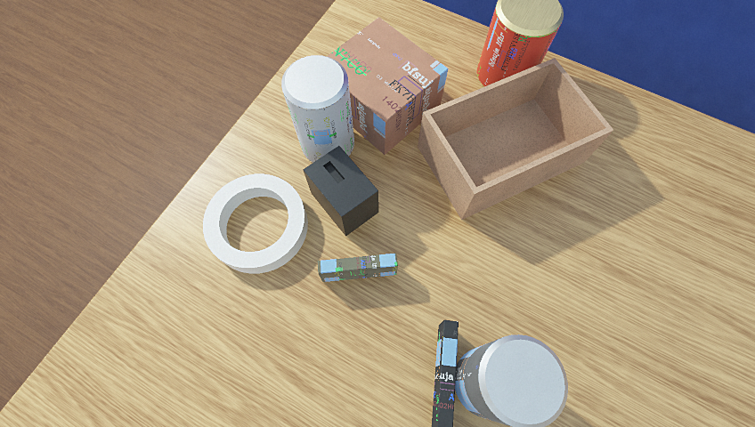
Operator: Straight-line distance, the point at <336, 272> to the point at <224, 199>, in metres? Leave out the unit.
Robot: 0.16
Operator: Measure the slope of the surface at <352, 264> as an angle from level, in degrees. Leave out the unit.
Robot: 1
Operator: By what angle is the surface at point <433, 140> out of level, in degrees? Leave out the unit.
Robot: 90
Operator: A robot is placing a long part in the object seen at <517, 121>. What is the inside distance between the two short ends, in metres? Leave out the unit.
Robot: 0.16
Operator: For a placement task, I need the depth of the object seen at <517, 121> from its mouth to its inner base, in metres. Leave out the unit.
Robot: 0.07
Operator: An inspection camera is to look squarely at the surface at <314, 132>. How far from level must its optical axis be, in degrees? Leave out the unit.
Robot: 0
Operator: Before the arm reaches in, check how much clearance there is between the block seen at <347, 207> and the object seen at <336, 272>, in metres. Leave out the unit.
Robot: 0.04
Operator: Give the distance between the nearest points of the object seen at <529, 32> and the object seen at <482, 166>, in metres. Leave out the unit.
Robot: 0.01
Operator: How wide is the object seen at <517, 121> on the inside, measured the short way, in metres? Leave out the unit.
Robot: 0.10
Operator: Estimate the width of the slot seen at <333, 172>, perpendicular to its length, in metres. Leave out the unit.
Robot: 0.01
